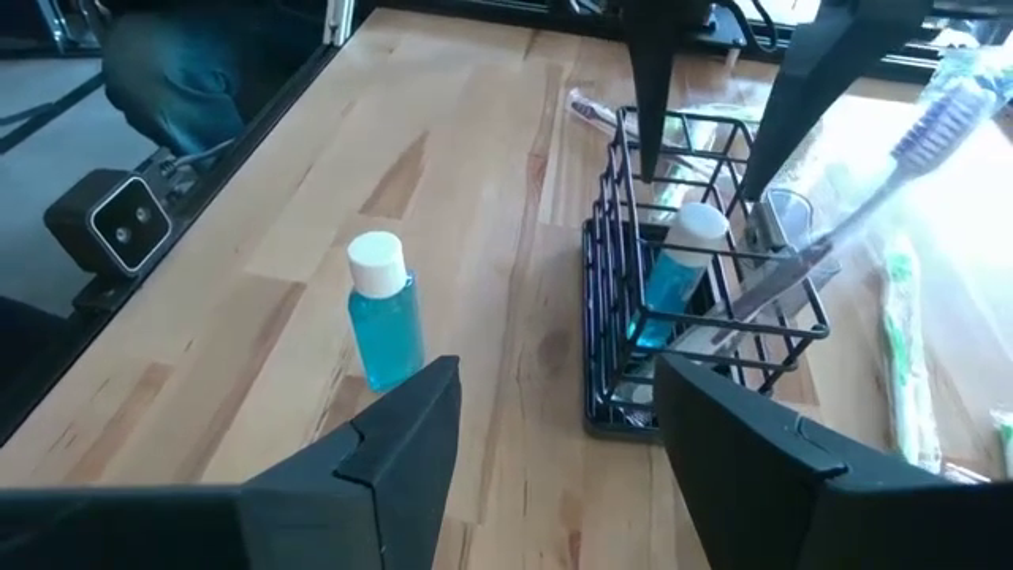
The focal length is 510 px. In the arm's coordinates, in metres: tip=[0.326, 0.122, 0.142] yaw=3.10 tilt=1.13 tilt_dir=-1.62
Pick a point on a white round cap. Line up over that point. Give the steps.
White round cap: pixel (374, 247)
Going straight down, the gripper lands: below the picture
Gap right in the picture: about -0.069 m
Gap up in the picture: about 0.096 m
Picture right, in the arm's axes = (cos(yaw), sin(yaw)) = (cos(3.10), sin(3.10)) = (-0.999, 0.042)
Picture up, in the arm's axes = (-sin(yaw), cos(yaw)) = (-0.042, -0.999)
Move = gap right * picture right + gap up * picture up = -0.069 * (-0.999, 0.042) + 0.096 * (-0.042, -0.999) = (0.065, -0.099) m
Target = tip + move = (0.326, 0.122) + (0.065, -0.099) = (0.391, 0.023) m
Distance to move = sqrt(0.065^2 + (-0.099)^2) = 0.118 m
Lined up before moving (within 0.02 m)? 0.118 >= 0.02, so no
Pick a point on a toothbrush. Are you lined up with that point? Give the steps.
Toothbrush: pixel (958, 111)
Going straight down, the gripper lands: below the picture
Gap right in the picture: about 0.131 m
Gap up in the picture: about 0.093 m
Picture right, in the arm's axes = (cos(yaw), sin(yaw)) = (cos(3.10), sin(3.10)) = (-0.999, 0.042)
Picture up, in the arm's axes = (-sin(yaw), cos(yaw)) = (-0.042, -0.999)
Move = gap right * picture right + gap up * picture up = 0.131 * (-0.999, 0.042) + 0.093 * (-0.042, -0.999) = (-0.135, -0.087) m
Target = tip + move = (0.326, 0.122) + (-0.135, -0.087) = (0.191, 0.035) m
Distance to move = sqrt((-0.135)^2 + (-0.087)^2) = 0.161 m
Lined up (within 0.02 m)? 0.161 >= 0.02, so no
